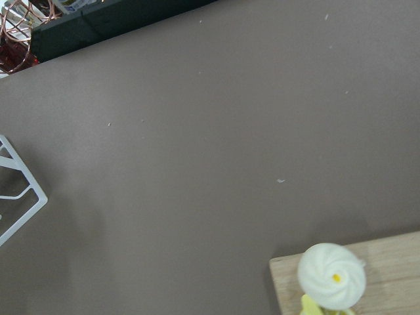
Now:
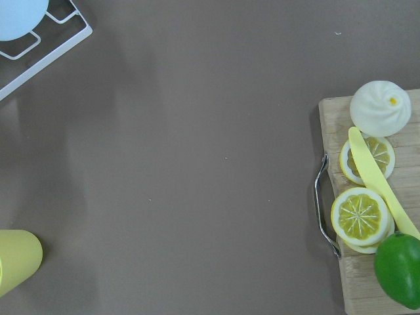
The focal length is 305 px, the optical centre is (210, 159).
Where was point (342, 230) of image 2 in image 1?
out of view
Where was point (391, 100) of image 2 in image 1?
[334, 276]
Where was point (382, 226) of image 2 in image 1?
out of view
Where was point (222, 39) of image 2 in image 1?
[166, 196]
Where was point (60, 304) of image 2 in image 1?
out of view
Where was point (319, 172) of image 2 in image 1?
out of view
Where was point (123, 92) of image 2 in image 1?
[75, 261]
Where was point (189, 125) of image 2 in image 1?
[139, 293]
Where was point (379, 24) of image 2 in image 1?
[326, 164]
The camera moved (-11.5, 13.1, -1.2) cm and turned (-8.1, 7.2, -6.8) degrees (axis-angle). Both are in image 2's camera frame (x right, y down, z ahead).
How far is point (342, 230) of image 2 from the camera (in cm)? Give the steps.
Same point in image 1: out of view, so can't triangulate
Depth by eye ≈ 31.2 cm
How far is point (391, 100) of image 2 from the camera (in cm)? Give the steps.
Same point in image 1: (334, 276)
Lens distortion: small
Corrected for the turn = (334, 276) rotated by (8.1, -7.2, 6.8) degrees = (276, 236)
Disparity in y = 236 - 100 = 136 px
Pixels from centre = 236 - 159 = 77 px
Depth = (focal length · move down - pixels from centre · move ahead) / disparity = (305 · 13.1 - 77 · (-1.2)) / 136 = (3995.5 - (-92.4)) / 136 = 4087.9 / 136 = 30.1 cm
